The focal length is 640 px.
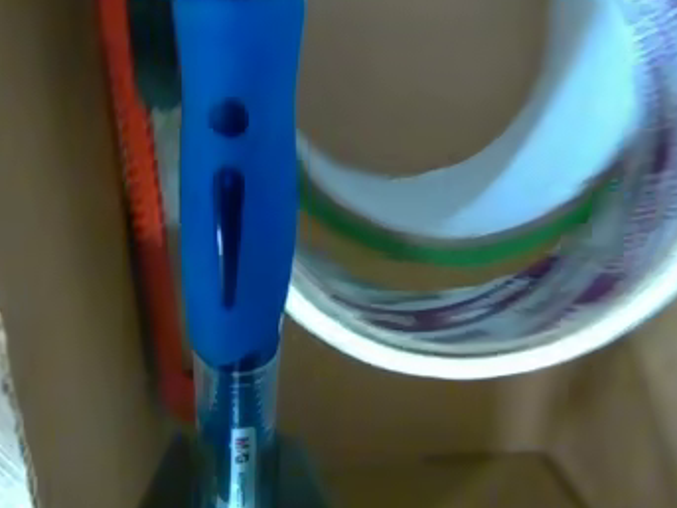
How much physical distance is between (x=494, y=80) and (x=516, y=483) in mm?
127

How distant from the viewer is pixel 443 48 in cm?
17.7

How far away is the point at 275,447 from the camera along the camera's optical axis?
82 mm

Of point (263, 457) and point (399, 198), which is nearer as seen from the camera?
point (263, 457)

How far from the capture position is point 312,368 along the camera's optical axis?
0.677ft

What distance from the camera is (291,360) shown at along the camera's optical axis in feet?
0.669

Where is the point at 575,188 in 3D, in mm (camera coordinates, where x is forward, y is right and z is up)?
(175, 60, 17)

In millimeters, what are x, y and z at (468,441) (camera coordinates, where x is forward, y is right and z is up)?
(225, 42, -63)

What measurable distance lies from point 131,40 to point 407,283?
0.315ft

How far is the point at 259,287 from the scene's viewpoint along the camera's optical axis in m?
0.072

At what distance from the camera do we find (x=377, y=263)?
0.588 feet

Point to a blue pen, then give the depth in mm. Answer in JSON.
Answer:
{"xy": [233, 172], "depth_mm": 67}

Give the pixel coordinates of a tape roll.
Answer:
(541, 271)

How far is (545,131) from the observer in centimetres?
18.5

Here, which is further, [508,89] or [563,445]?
[563,445]

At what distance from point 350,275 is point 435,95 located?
0.055 m

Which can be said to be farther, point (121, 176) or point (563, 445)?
point (563, 445)

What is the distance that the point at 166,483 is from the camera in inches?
2.92

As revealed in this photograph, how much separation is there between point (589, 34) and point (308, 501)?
0.150 meters
